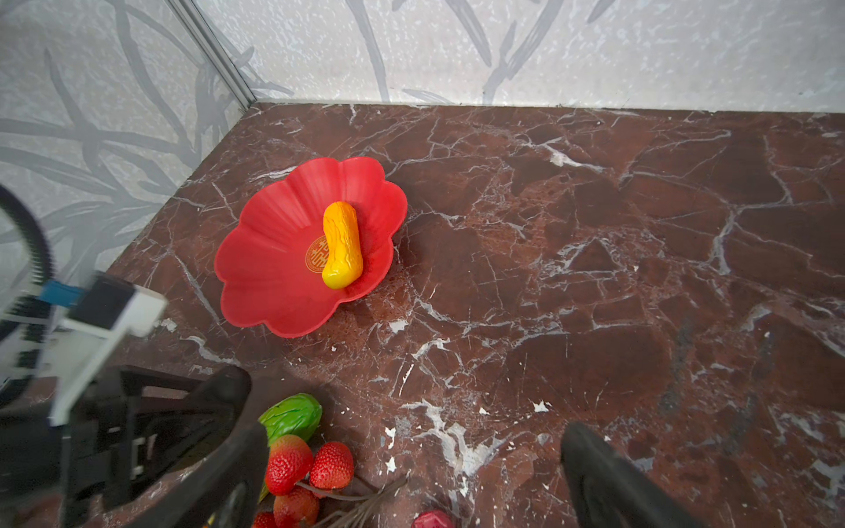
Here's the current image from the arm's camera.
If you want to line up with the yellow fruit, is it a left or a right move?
left
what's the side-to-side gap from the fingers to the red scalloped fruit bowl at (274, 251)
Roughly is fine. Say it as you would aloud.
eight inches left
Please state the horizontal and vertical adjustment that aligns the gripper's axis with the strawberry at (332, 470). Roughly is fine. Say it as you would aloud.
three inches left, seven inches down
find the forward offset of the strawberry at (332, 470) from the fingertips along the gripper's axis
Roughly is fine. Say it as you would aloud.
four inches
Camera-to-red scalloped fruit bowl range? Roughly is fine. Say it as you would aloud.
seventeen inches
